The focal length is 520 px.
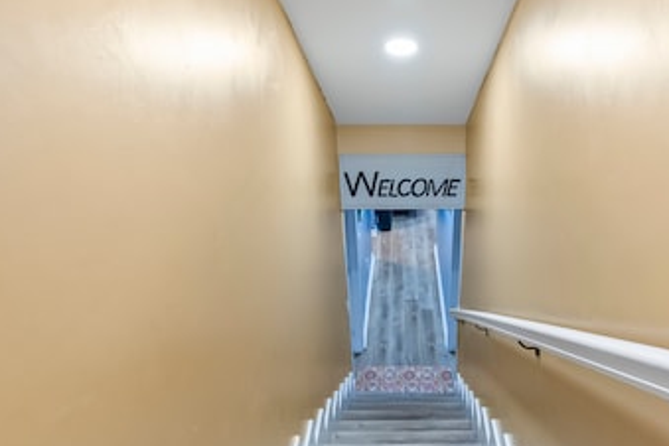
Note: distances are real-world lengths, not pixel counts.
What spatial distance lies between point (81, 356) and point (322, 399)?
2.84 m

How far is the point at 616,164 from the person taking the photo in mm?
1134

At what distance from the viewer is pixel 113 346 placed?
97cm

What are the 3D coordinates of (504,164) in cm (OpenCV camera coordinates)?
(94, -32, 270)

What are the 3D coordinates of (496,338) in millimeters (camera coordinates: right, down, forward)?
(965, 674, 2932)

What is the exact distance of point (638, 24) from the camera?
39.1 inches

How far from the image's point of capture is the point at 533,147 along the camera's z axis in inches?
79.0

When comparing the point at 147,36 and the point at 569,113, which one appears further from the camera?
the point at 569,113

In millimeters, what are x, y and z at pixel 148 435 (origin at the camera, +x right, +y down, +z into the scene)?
(-359, 423, 1102)

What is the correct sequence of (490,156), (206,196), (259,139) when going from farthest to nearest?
1. (490,156)
2. (259,139)
3. (206,196)

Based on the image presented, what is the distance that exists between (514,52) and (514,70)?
8 cm

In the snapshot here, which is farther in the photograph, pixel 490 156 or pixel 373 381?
pixel 373 381

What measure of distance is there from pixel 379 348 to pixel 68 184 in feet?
25.9

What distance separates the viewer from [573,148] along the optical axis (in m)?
1.47

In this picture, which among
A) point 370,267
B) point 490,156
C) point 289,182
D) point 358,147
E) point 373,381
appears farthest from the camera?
point 370,267

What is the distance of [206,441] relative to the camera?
142 centimetres

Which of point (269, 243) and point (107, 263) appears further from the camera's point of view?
point (269, 243)

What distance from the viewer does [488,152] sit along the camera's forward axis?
3.25 metres

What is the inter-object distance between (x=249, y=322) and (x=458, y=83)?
7.69 feet

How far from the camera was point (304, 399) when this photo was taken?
2.88 metres

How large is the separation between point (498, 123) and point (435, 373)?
5056 millimetres

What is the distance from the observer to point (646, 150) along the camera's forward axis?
97cm

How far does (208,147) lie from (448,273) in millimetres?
7495
